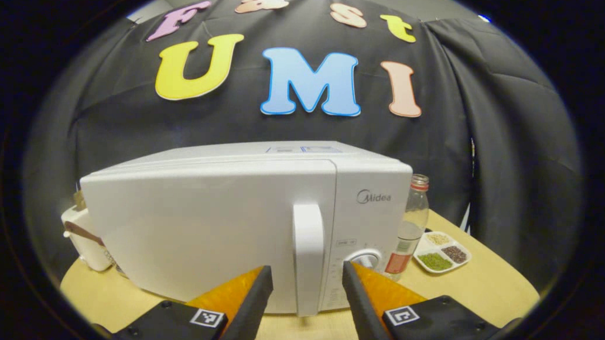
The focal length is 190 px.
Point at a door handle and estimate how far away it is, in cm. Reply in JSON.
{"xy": [308, 254], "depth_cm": 13.7}
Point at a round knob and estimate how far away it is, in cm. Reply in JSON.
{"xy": [364, 260], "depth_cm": 17.4}
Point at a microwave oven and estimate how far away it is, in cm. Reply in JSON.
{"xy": [246, 224], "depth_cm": 16.0}
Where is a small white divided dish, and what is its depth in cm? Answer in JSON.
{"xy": [443, 253], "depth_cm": 35.1}
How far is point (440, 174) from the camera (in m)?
0.711
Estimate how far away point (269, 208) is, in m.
0.157
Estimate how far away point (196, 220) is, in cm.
15.3
